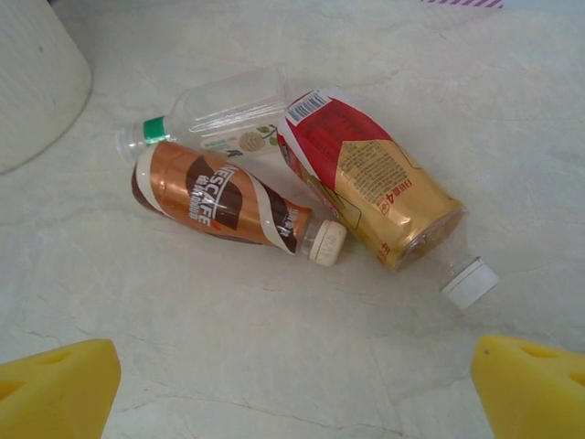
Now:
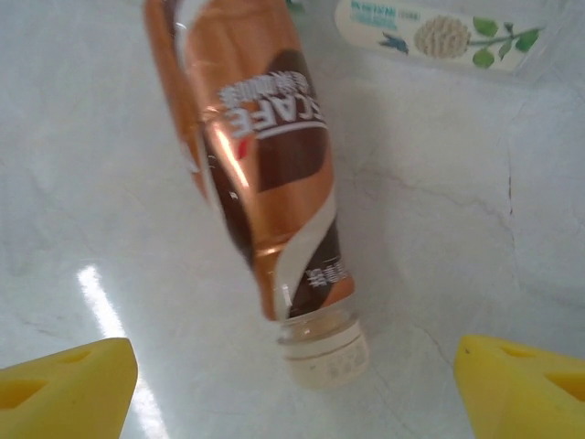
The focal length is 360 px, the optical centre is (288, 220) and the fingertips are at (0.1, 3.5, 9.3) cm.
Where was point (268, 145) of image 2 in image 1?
[220, 214]
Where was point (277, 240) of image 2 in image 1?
[260, 234]
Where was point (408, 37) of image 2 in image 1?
[238, 148]
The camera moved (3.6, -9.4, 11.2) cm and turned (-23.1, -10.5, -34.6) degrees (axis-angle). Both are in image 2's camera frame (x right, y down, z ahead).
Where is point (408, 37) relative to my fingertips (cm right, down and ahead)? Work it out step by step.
Same point in image 1: (238, 148)
Lens distortion: small
Without the rotation = (238, 148) rotated by (23.1, 10.5, 34.6) degrees = (406, -16)
Shift in y = -16 - 37 = -53 px
Pixels from centre = -16 - 220 = -236 px
Depth = (focal length * move down - pixels from centre * move ahead) / shift = (360 * (-9.4) - (-236) * 11.2) / (-53) = (-3384 - (-2643.2)) / (-53) = -740.8 / (-53) = 14.0 cm
Right of the camera = (x - centre x) * depth / focal length = (408 - 288) * 14.0 / 360 = 4.7 cm
Down from the camera = (y - centre y) * depth / focal length = (37 - 220) * 14.0 / 360 = -7.1 cm
From the fingertips = (right, down, depth) - fingertips = (4.7, -7.1, 14.0) - (0.1, 3.5, 9.3) = (4.6, -10.6, 4.7) cm
Would closing now pinch that exact spot? no
